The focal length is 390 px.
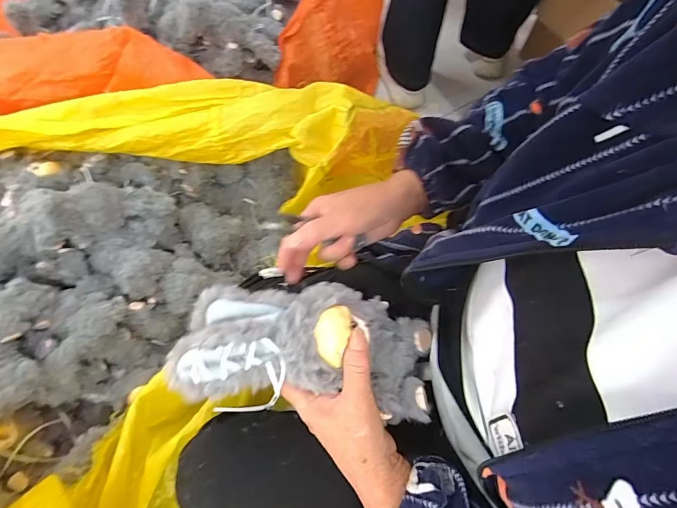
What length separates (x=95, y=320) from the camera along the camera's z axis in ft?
2.020

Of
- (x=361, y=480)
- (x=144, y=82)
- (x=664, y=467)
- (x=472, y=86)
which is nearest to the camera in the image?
(x=664, y=467)

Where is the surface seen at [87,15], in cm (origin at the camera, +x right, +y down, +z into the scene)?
(-62.1, -59.0, 96.4)

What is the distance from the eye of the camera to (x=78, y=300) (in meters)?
0.671

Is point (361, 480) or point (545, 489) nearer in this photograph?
point (545, 489)

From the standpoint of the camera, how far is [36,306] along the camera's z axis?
2.022 feet

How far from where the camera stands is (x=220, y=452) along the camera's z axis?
32.0cm

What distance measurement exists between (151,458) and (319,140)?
531 mm

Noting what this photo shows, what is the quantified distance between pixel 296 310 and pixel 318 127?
1.370 feet

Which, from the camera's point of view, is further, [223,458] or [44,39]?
[44,39]

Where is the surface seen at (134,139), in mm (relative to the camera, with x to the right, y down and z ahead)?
(-369, -207, 703)

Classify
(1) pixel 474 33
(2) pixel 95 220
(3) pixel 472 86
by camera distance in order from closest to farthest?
(2) pixel 95 220
(1) pixel 474 33
(3) pixel 472 86

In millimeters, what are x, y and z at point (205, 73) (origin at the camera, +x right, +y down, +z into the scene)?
(-267, -363, 782)

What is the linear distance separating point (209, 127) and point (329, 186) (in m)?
0.239

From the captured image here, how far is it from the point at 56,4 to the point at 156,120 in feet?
1.873

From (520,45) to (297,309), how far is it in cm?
117.0

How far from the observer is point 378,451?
29.0 centimetres

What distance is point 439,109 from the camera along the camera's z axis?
40.99 inches

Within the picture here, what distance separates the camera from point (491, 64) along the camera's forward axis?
1.048 metres

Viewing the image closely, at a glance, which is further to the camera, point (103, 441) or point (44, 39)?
point (44, 39)

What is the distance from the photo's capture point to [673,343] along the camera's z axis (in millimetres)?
182

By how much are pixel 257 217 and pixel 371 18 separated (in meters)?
0.673

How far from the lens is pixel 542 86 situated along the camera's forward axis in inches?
13.95
